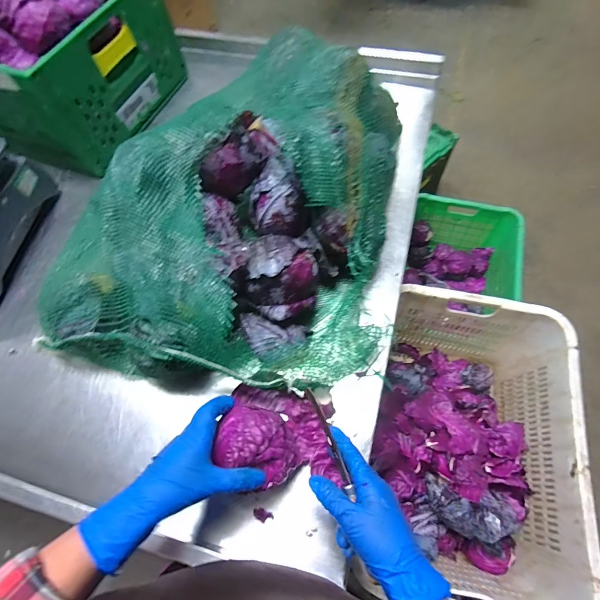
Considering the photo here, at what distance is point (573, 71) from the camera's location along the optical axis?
1945mm

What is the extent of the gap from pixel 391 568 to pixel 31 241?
0.82 m

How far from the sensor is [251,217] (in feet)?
2.02

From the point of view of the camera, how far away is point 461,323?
34.22 inches

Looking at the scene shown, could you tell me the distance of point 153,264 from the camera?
48.2 cm

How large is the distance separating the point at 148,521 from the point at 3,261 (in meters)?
0.58

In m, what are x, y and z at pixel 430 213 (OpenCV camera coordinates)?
(0.527, -0.349, 1.379)

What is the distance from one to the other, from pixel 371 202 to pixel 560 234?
1.34 metres

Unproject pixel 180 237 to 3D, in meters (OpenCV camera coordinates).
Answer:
(-0.168, -0.086, 0.481)

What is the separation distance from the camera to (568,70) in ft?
6.43

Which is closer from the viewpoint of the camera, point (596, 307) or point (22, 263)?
point (22, 263)

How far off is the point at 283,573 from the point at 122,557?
0.14 metres

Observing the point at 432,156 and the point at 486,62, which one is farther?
the point at 486,62

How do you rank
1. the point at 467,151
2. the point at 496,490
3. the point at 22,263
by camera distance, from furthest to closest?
the point at 467,151 > the point at 496,490 > the point at 22,263

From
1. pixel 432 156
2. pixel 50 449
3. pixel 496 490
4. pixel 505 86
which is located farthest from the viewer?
pixel 505 86

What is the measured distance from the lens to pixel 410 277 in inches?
52.29

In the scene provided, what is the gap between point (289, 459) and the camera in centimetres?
41.3

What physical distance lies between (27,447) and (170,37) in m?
0.91

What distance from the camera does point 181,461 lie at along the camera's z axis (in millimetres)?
348

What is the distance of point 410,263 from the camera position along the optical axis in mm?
1413

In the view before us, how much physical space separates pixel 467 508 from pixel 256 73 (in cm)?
93.2

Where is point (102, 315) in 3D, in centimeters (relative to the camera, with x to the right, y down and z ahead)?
(-28.4, 2.3, 49.1)

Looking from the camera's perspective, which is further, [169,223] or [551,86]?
[551,86]
